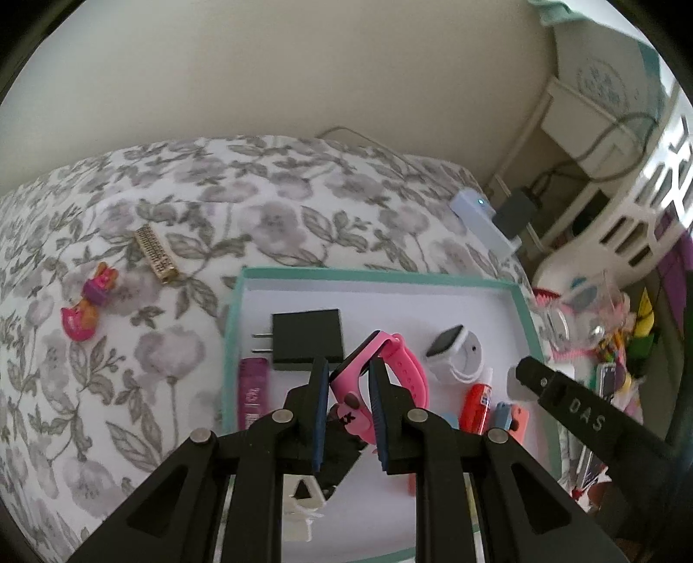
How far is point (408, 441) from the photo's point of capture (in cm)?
7.2

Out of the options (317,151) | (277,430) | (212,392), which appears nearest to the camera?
(277,430)

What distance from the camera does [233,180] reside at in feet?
0.950

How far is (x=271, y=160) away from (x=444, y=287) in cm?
27.6

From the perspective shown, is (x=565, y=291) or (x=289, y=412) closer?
(x=289, y=412)

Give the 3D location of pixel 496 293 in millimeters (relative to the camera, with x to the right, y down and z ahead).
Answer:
(174, -5, 273)

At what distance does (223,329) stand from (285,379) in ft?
0.218

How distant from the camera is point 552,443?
18.1 cm

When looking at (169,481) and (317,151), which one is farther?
(317,151)

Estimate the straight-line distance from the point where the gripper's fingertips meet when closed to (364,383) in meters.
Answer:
0.067

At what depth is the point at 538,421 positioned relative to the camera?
0.207 m

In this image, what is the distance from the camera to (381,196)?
0.326m

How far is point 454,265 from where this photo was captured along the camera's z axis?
0.968ft

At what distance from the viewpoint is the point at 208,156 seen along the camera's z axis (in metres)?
0.308

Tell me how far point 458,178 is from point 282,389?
1.427 feet

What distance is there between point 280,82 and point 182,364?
16.28 inches

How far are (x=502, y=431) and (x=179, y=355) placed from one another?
218 millimetres

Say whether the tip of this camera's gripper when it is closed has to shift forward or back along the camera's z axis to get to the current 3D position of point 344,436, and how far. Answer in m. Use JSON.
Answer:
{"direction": "forward", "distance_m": 0.027}

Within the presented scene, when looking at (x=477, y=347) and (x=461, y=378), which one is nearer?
(x=461, y=378)

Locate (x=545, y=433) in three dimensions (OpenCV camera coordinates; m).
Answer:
(0.210, 0.142, 0.194)

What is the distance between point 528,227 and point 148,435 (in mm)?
590

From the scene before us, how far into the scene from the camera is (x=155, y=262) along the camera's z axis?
20.1cm

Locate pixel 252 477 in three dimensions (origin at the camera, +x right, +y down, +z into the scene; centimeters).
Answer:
(-2.3, 4.5, 5.3)

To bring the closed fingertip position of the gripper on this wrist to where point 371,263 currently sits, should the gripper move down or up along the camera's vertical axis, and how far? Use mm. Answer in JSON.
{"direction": "up", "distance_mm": 69}

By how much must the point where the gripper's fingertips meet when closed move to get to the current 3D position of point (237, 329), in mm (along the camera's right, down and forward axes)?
(-80, -11, 56)

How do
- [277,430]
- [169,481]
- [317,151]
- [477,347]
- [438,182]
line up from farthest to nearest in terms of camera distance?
[438,182], [317,151], [477,347], [277,430], [169,481]

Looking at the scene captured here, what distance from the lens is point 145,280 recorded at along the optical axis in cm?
20.5
